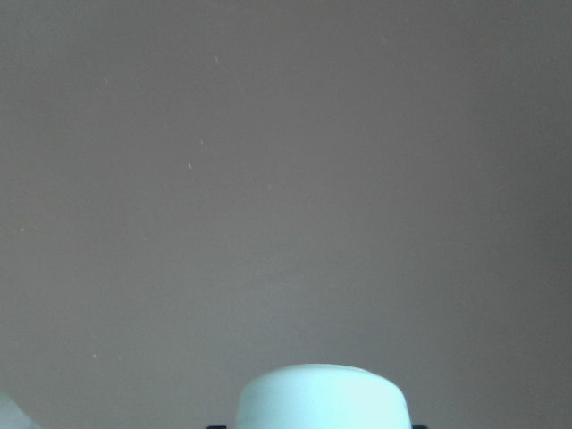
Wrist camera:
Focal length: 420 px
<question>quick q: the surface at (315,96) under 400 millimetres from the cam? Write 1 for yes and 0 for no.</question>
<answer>1</answer>
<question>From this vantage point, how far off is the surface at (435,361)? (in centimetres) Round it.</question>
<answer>39</answer>
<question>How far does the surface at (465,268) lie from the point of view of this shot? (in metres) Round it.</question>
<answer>0.33</answer>
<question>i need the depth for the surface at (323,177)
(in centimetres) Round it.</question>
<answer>31</answer>
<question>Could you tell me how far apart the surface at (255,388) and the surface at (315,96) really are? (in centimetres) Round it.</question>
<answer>20</answer>
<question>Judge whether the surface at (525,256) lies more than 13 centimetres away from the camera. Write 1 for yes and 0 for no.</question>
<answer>1</answer>
